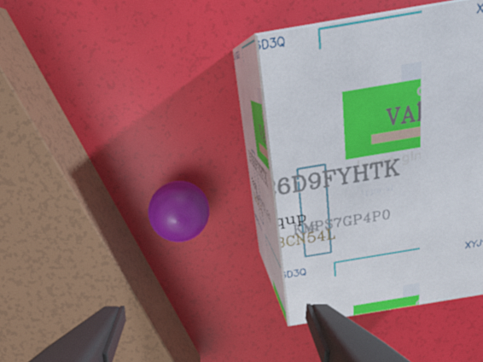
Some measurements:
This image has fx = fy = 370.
What move in the gripper's own frame would carry the fingertips to the box at (368, 157)? (Unit: millimeters) -> Estimate: 61 mm right, 35 mm up and 51 mm forward.
Could you estimate how far the box at (31, 227) is from the fingertips of the gripper? (Unit: millimeters) -> I'd put it at 119 mm.
Sideways, where's the ball at (178, 211) compared to the fingertips? (Unit: millimeters) -> Probably 19 mm left.
How far must the arm move sideways so the gripper is aligned with the surface at (410, 230)? (Unit: millimeters) -> Roughly 83 mm right.
What is the current distance between the fingertips and the surface at (203, 223)? (Unit: millimeters) -> 98 mm, roughly.
Along the approach direction, how far must the gripper still advance to reach the ball at (178, 211)? (Unit: millimeters) -> Approx. 91 mm.
How far does the hand need to go straight ahead to be even with the surface at (410, 230)? (Unit: millimeters) -> 51 mm or so.
